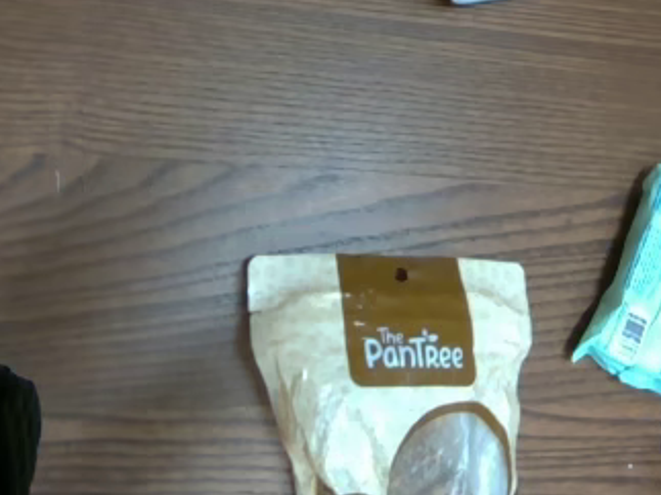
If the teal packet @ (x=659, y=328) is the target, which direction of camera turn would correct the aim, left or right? Right
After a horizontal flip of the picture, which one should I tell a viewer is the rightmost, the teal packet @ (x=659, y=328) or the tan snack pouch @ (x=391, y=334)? The tan snack pouch
